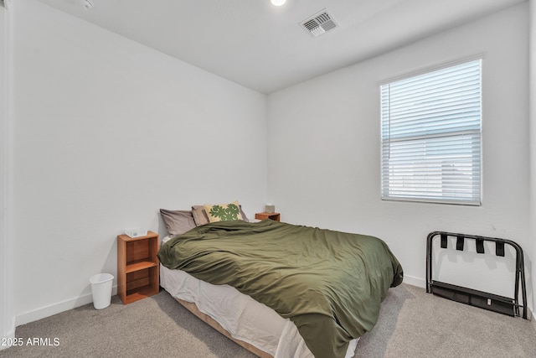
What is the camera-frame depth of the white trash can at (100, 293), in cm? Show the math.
Edges: (101, 273), (101, 309)
Physical size across the line of sight ≈ 34.7 cm
Size in the image = 309 − 273 = 36 px
Focal length ≈ 230 px
Depth = focal length × physical size / size in the image = 230 × 34.7 / 36 = 221.7 cm
